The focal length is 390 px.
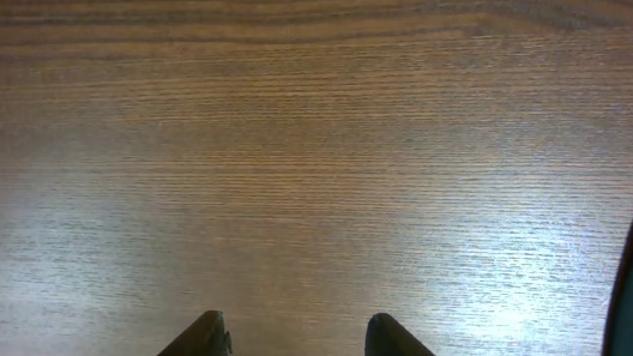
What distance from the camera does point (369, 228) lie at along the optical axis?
241mm

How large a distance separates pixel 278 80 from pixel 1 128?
183 mm

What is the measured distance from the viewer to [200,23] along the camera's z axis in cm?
21.0

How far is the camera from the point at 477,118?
216mm

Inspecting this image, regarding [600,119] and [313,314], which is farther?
[313,314]

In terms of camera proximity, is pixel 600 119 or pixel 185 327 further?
pixel 185 327

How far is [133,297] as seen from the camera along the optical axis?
27.1cm

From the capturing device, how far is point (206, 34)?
0.212 metres

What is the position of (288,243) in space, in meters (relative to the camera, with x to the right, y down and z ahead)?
(-0.018, 0.042, 0.248)

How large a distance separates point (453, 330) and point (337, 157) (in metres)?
0.141

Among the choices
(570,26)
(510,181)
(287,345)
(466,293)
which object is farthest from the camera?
(287,345)

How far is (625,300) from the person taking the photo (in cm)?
23.9

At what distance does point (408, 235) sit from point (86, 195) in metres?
0.209

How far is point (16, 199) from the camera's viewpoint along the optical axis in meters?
0.253

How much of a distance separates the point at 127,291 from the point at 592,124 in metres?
0.308

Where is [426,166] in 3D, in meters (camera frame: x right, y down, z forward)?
(0.062, -0.007, 0.226)

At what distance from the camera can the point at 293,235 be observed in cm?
24.6

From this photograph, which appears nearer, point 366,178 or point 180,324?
point 366,178

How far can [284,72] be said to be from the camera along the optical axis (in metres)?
0.215

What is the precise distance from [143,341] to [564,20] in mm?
333

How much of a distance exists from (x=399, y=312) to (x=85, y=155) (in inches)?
8.97

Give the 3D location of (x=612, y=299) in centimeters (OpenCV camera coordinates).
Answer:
(18.0, 7.4, 24.4)

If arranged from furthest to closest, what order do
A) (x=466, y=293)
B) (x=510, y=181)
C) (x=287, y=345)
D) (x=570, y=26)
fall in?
(x=287, y=345) > (x=466, y=293) > (x=510, y=181) > (x=570, y=26)
